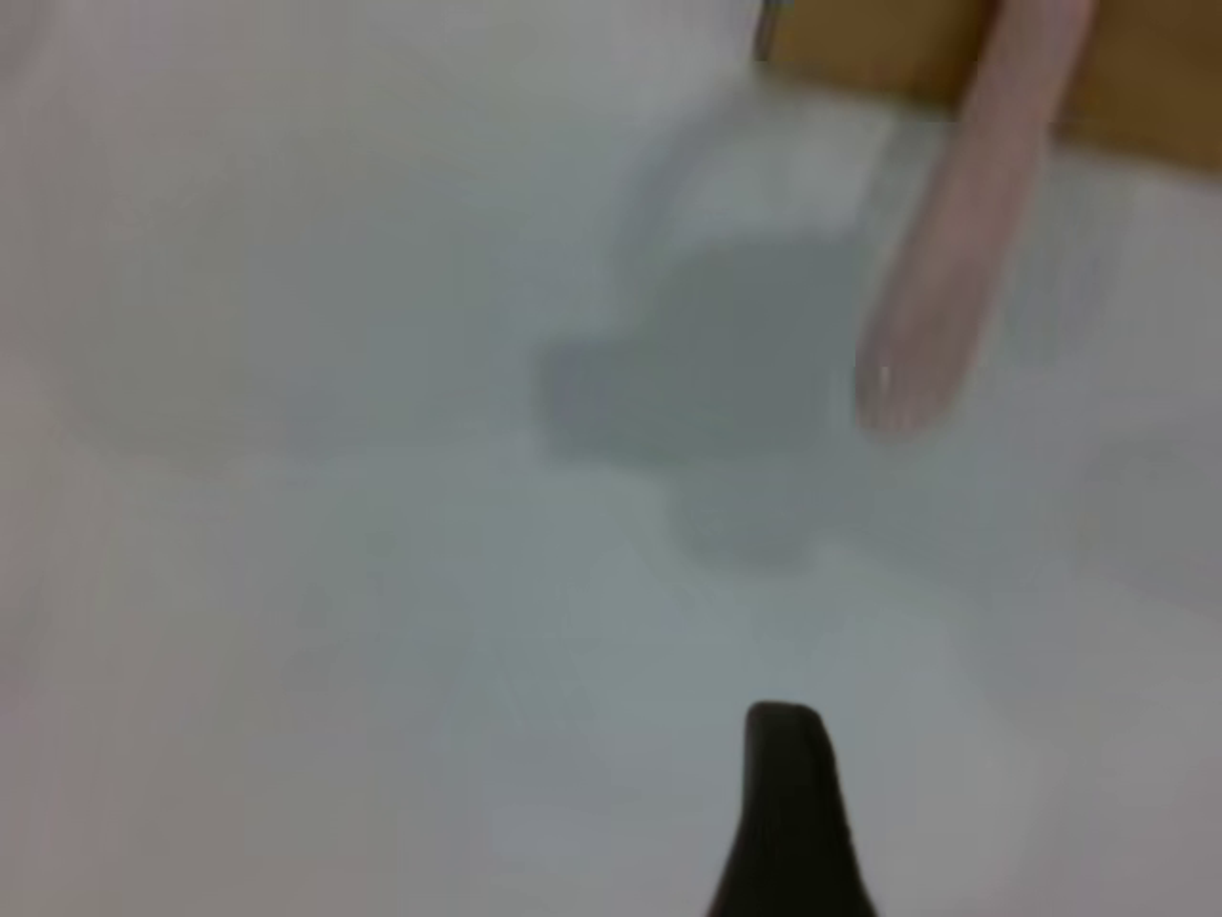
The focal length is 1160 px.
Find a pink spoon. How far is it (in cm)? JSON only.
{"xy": [927, 325], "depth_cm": 15.4}
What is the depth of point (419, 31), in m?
0.180
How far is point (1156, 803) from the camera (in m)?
0.225
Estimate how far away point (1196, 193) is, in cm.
18.2
